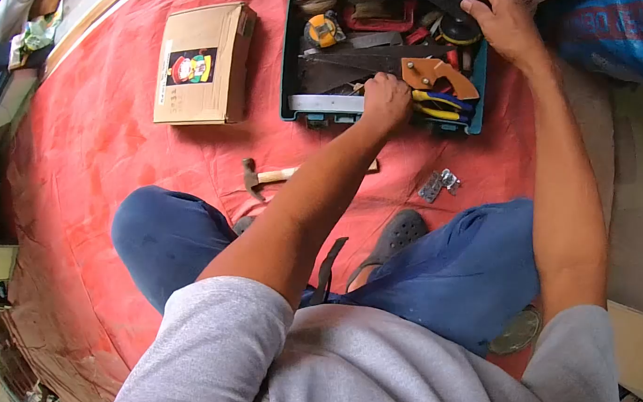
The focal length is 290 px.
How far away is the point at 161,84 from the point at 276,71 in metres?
0.273

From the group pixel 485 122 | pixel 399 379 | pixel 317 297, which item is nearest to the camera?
pixel 399 379

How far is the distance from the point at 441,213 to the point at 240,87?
55.1 centimetres

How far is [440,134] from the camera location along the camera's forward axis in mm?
592

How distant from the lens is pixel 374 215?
66.7 centimetres

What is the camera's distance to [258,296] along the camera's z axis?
0.661 ft

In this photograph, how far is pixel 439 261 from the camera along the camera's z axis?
1.248 ft

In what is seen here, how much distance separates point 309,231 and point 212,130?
0.482m

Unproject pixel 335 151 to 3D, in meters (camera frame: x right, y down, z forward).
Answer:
(0.016, -0.059, 0.340)

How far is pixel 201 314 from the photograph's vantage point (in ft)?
0.587

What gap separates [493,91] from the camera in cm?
55.2

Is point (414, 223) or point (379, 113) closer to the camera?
point (379, 113)

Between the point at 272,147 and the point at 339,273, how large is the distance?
0.352 metres

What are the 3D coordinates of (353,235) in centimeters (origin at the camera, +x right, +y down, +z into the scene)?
(7.6, 8.2, 68.9)

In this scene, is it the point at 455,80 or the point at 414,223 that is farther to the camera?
the point at 414,223

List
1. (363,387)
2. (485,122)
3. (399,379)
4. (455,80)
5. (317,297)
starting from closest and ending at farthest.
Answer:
(363,387) → (399,379) → (317,297) → (455,80) → (485,122)

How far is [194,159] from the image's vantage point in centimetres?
65.2

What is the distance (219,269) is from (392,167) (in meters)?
0.478

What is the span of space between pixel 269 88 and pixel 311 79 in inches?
3.81

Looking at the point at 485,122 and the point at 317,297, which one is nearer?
the point at 317,297

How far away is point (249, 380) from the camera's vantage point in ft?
0.539

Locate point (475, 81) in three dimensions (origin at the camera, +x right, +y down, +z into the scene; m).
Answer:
(0.319, -0.267, 0.518)

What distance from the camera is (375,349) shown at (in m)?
0.253
